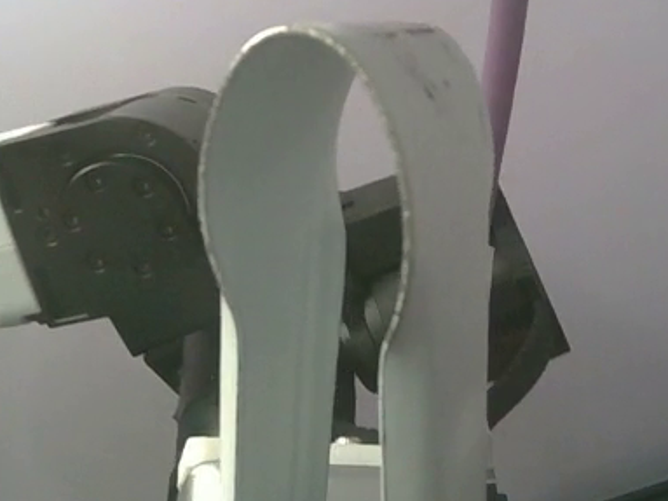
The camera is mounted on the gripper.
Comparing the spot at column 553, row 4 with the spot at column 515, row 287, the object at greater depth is the spot at column 553, row 4.
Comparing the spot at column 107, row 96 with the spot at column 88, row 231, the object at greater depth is the spot at column 107, row 96.
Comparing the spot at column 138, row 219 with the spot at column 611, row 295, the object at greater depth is the spot at column 611, row 295.
